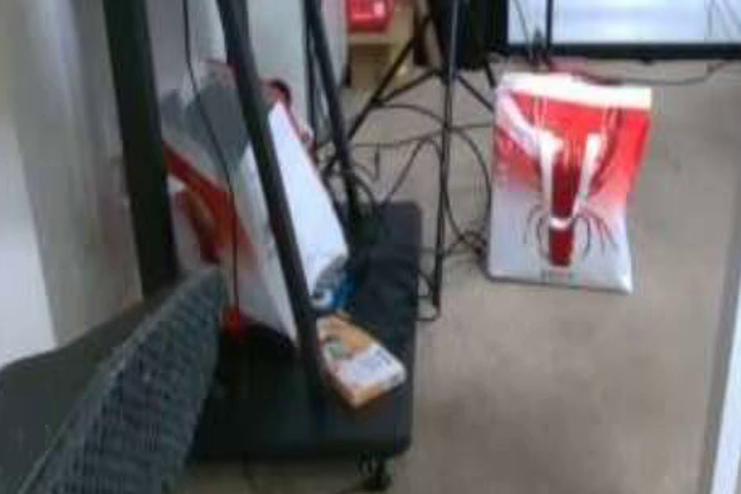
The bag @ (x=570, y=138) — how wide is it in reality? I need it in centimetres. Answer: ~26.1 centimetres.
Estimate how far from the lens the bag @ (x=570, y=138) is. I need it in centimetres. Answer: ~148.2 centimetres.
